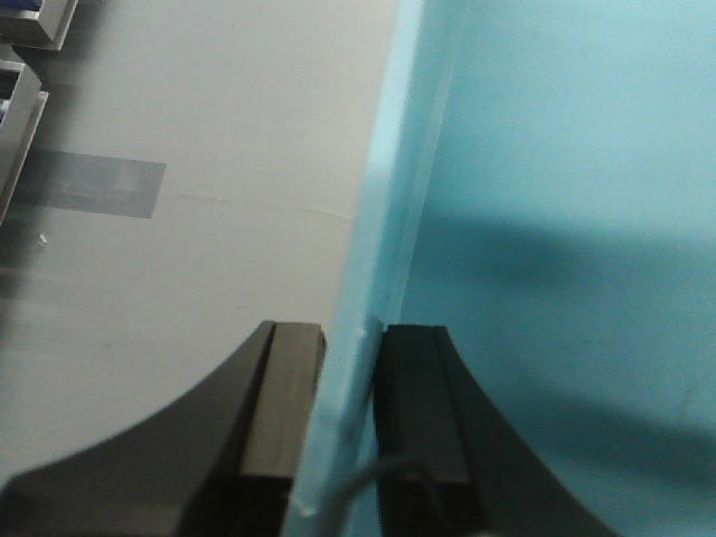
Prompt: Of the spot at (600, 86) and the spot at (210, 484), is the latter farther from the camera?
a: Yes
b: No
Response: b: No

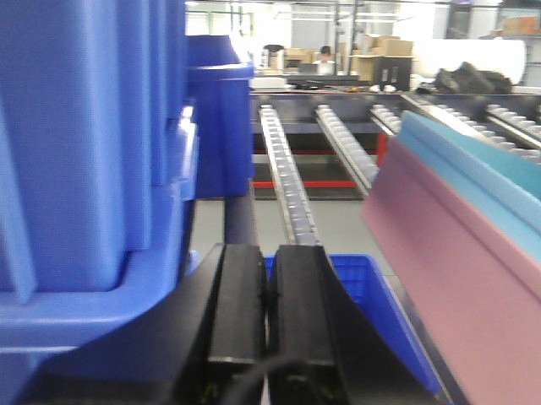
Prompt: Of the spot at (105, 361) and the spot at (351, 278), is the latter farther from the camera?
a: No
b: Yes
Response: b: Yes

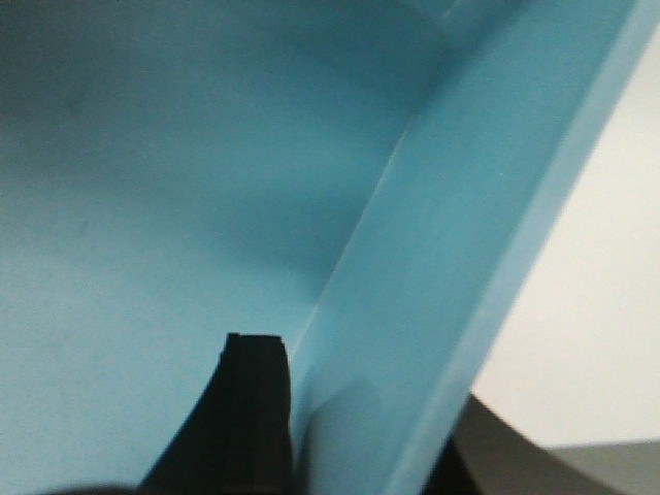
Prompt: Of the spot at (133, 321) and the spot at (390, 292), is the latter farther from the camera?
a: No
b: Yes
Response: a: No

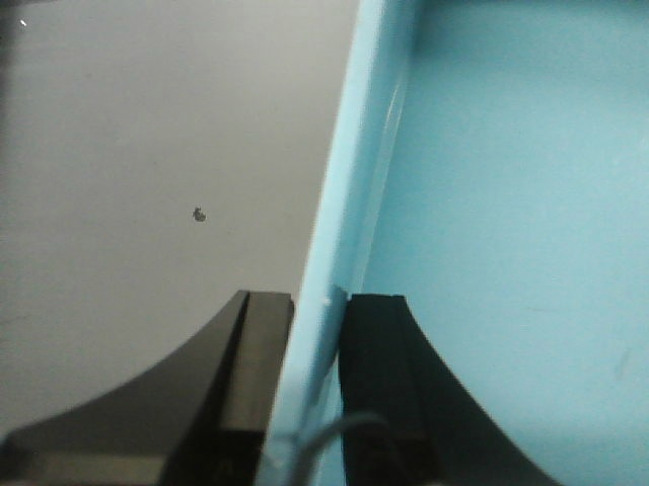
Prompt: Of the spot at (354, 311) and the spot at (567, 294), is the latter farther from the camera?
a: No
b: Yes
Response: b: Yes

